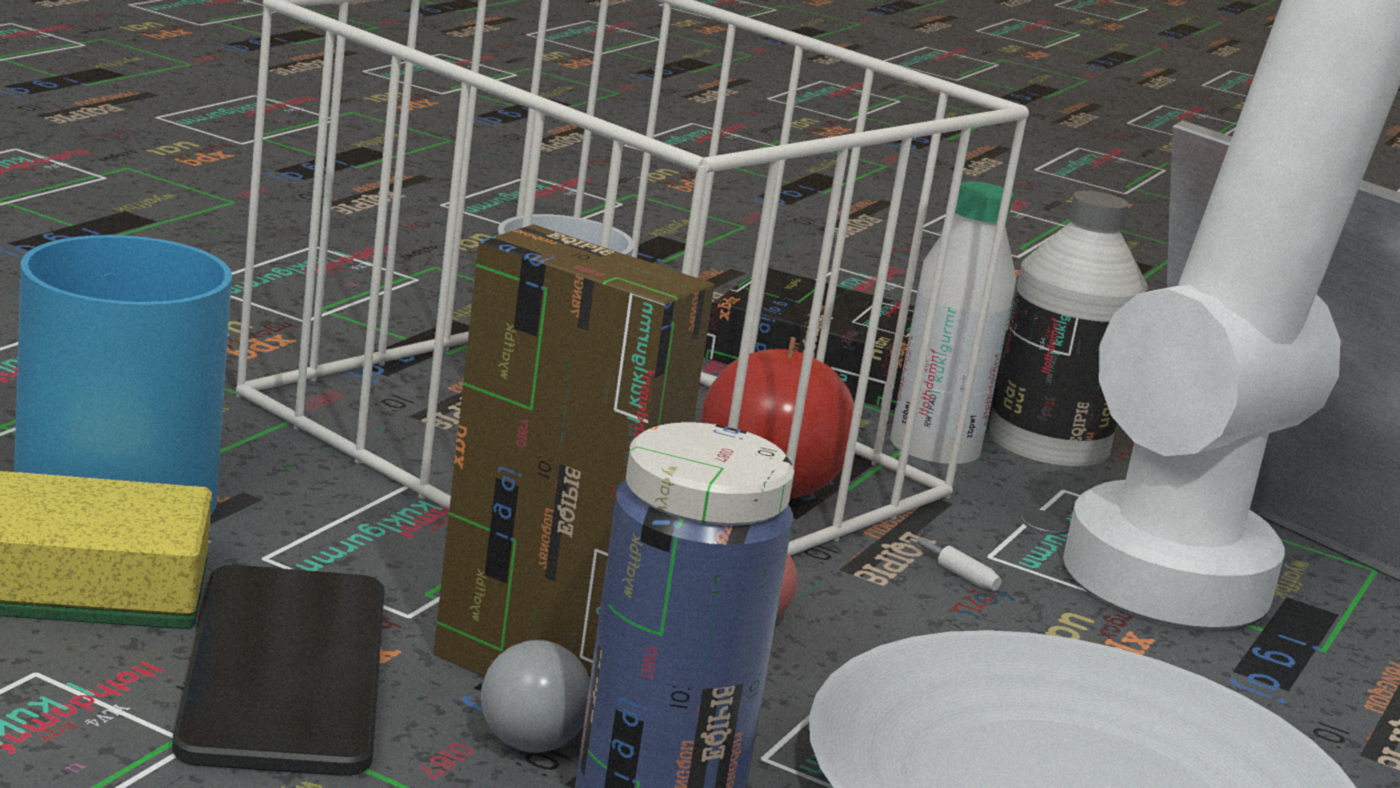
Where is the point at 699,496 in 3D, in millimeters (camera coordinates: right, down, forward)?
(0, 35, 748)

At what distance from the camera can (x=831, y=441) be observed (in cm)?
107.8

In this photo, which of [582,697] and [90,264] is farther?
[90,264]

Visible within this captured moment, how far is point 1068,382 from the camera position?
3.910 feet

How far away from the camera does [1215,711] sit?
0.929 m

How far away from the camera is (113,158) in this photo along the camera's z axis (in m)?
1.484

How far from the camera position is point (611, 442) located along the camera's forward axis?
0.836m

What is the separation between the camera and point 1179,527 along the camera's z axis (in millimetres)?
1039

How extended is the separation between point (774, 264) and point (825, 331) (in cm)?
30.3

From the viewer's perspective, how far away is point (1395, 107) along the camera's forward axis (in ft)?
7.448

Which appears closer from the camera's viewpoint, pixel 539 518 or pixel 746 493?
pixel 746 493

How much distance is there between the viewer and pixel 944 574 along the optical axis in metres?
1.055

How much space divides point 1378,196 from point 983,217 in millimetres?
207

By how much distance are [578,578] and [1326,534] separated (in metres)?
0.473

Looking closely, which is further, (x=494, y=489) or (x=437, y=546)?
(x=437, y=546)

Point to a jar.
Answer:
(687, 610)

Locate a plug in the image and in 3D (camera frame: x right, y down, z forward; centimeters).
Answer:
(963, 566), at (12.6, 8.2, 104.9)

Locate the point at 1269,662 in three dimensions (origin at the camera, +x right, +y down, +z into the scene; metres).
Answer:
(0.263, 0.124, 1.016)

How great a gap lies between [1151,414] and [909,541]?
14.0cm
